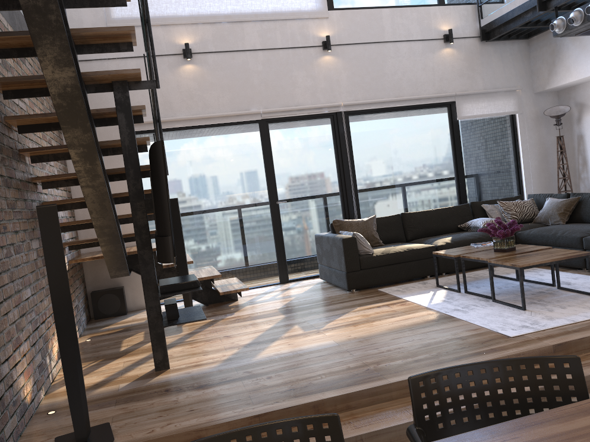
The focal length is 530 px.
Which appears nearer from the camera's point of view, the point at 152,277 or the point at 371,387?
the point at 371,387

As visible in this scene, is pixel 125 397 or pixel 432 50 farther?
pixel 432 50

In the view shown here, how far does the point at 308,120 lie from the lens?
261 inches

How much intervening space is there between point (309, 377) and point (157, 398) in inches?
35.9

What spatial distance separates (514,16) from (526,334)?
465cm

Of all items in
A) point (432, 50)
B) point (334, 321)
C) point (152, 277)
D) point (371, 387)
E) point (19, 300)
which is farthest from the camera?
point (432, 50)

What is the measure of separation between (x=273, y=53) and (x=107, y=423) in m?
4.84

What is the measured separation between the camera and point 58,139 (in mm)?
5530

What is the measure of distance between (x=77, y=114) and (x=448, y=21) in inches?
213

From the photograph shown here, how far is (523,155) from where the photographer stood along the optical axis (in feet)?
24.2

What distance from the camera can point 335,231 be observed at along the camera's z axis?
616 cm

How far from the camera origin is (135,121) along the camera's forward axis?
3879 mm

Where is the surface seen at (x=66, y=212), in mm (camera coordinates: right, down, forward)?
(-2316, -90, 5334)

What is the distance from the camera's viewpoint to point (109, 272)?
16.4 ft

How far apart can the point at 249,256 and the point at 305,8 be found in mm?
3131

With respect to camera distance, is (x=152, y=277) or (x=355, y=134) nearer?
(x=152, y=277)

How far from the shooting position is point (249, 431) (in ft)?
4.09

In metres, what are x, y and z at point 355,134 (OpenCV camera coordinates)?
(0.77, -1.12, 6.81)

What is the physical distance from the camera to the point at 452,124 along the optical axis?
7.14 m

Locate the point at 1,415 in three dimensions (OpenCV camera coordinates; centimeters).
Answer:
(-144, 95, 257)

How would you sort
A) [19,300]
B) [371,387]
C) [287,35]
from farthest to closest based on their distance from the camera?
1. [287,35]
2. [19,300]
3. [371,387]

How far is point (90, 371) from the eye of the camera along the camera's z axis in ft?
12.7

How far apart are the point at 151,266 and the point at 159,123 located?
1391 millimetres
